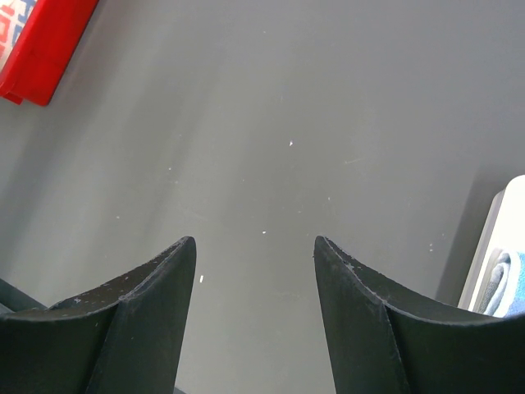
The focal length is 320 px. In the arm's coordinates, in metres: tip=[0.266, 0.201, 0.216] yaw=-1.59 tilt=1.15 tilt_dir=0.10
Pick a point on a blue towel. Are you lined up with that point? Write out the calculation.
Blue towel: at (505, 289)
Spot straight below the gripper: (306, 267)
Error right in the picture ~ 0.158 m
Error up in the picture ~ -0.022 m
Picture right, in the arm's axes = (cos(yaw), sin(yaw)) = (cos(-1.59), sin(-1.59)) = (-0.019, -1.000)
Picture up, in the arm's axes = (-sin(yaw), cos(yaw)) = (1.000, -0.019)
Move = error right * picture right + error up * picture up = 0.158 * (-0.019, -1.000) + (-0.022) * (1.000, -0.019) = (-0.025, -0.158) m
Goal = tip + move = (0.266, 0.201) + (-0.025, -0.158) = (0.241, 0.043) m
Distance to move = sqrt((-0.025)**2 + (-0.158)**2) = 0.160 m
Lined up (within 0.02 m)? 0.160 >= 0.02, so no
